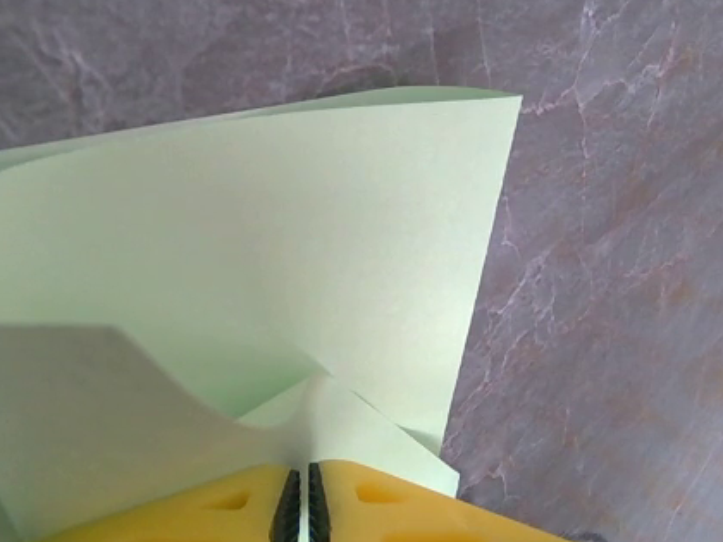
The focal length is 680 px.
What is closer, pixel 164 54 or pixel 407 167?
pixel 164 54

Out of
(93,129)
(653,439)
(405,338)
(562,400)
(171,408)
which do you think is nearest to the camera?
(93,129)

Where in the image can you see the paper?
[229, 257]

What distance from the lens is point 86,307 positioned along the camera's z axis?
0.064 metres

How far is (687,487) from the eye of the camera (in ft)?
0.995

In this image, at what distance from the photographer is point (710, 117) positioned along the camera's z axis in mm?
160

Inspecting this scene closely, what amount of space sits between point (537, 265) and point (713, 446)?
0.768ft

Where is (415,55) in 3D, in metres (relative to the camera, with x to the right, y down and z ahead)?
(0.006, -0.026, 0.081)

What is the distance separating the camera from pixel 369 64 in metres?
0.076

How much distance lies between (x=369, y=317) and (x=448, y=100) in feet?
0.102

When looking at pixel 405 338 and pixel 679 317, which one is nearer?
pixel 405 338

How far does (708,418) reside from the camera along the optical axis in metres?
0.281

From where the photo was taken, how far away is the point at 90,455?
7.0 centimetres

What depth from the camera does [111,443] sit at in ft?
0.234

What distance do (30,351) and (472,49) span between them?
0.211ft

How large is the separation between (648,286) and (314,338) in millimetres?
111

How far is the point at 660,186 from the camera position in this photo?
154 mm

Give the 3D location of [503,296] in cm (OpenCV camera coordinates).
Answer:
(2.4, 0.4, 12.0)
